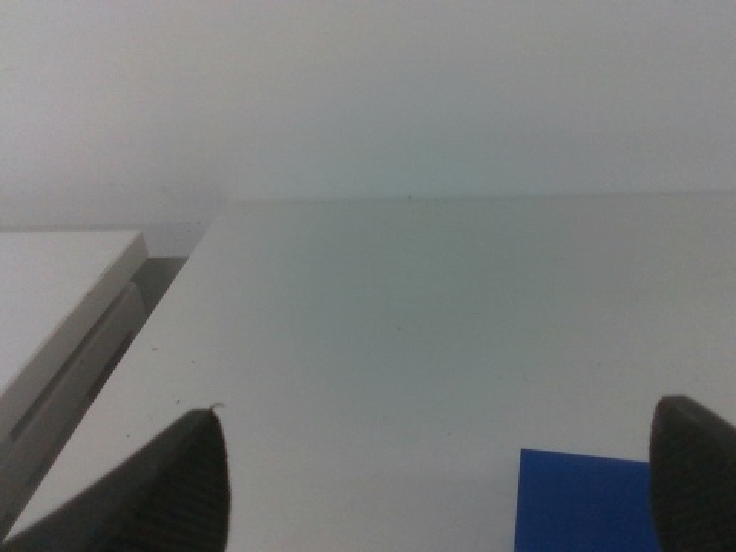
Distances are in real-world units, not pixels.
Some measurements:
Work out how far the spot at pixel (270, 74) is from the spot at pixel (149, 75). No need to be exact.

Close to 10 cm.

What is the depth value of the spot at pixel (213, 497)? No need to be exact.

Close to 11 cm.

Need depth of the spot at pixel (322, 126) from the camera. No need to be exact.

The camera is 60 cm from the spot at pixel (322, 126).

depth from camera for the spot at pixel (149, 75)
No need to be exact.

Estimated at 59 cm.

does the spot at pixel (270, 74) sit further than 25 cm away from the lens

Yes

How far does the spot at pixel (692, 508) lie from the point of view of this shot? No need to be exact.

Somewhere near 10 cm.

